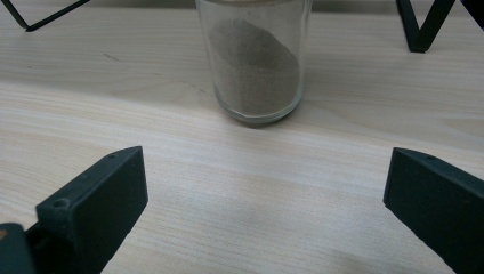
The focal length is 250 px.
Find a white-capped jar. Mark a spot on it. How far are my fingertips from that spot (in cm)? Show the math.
Where the fingertips would meet: at (261, 151), depth ≈ 11.2 cm
White-capped jar: at (255, 63), depth ≈ 15.6 cm
Forward = object depth − fingertip depth = 15.6 − 11.2 = 4.4 cm
Right of the fingertips ≈ 0.0 cm
Down from the fingertips ≈ -5.3 cm
Straight-line distance = √(forward² + right² + down²) = √(4.4² + 0.0² + (-5.3)²) = 6.9 cm
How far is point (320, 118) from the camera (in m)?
0.195
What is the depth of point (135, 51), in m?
0.288
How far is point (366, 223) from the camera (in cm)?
13.8
